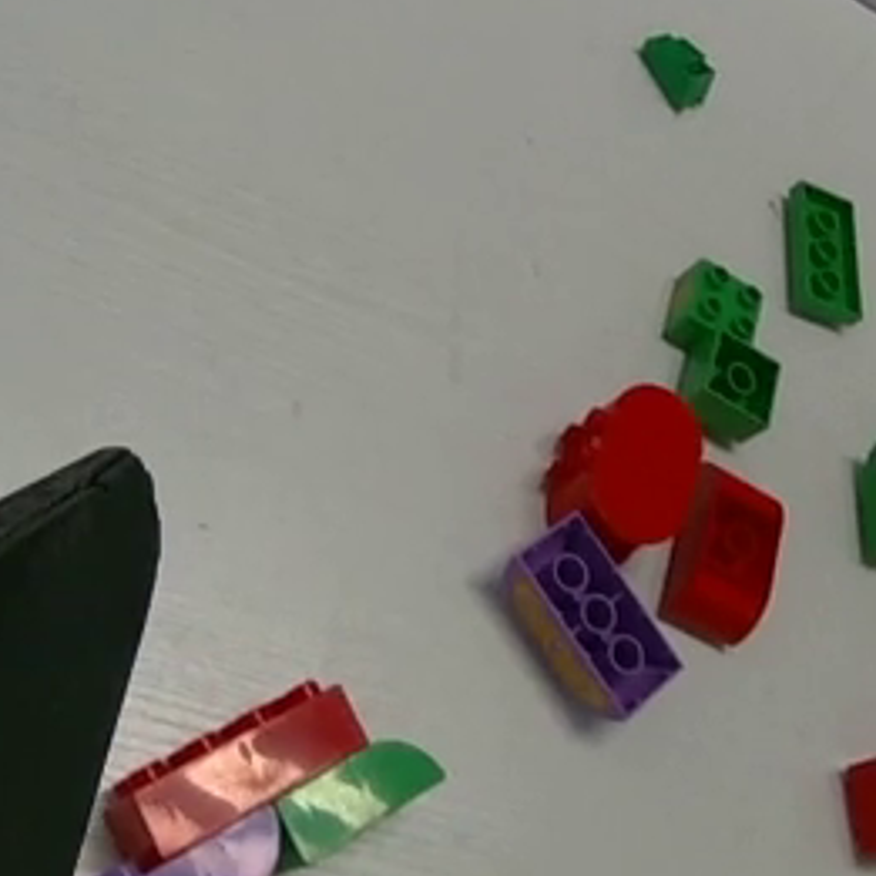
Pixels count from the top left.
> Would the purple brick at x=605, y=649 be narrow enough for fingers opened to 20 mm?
No.
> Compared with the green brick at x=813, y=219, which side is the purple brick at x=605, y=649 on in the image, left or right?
Left.
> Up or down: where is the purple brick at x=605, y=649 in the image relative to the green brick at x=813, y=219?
Down.
